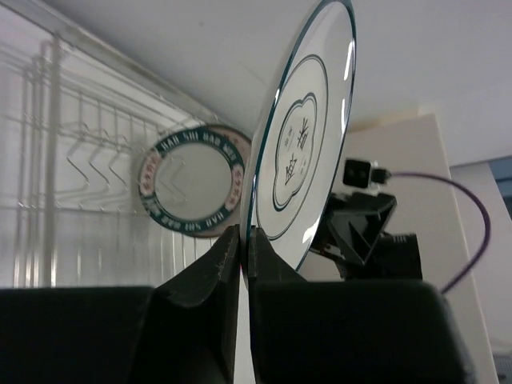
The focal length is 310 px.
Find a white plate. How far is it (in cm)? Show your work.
Location: (190, 176)
Endpoints: (167, 227), (216, 133)
Apparent size = √((216 - 167)² + (227 - 133)²) = 106 px
Physical size ≈ 17.5 cm
Depth = focal length × physical size / apparent size = 310 × 17.5 / 106 = 51.2 cm
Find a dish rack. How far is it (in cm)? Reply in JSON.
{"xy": [81, 123], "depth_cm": 45.3}
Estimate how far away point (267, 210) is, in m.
0.171
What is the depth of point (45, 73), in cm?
41.6
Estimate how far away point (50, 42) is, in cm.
43.1
